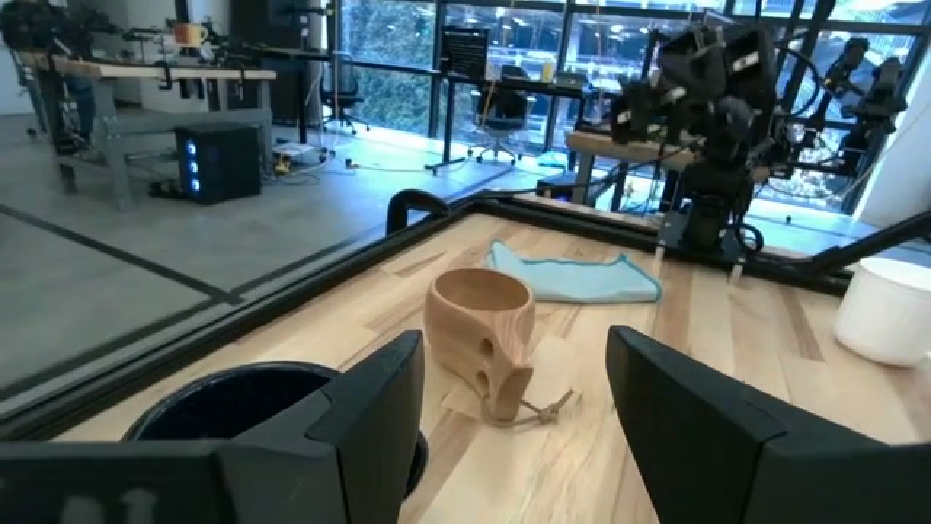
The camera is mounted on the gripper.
From this vantage point, how far off is the wooden cup seen at 480,319?
Answer:
35.1 cm from the camera.
